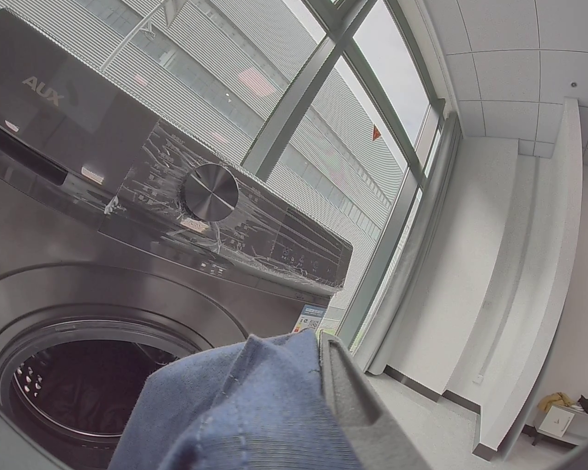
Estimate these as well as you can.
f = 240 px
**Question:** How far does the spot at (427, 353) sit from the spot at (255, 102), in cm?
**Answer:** 252cm or so.

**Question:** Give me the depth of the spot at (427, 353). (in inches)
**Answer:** It's about 79in away.

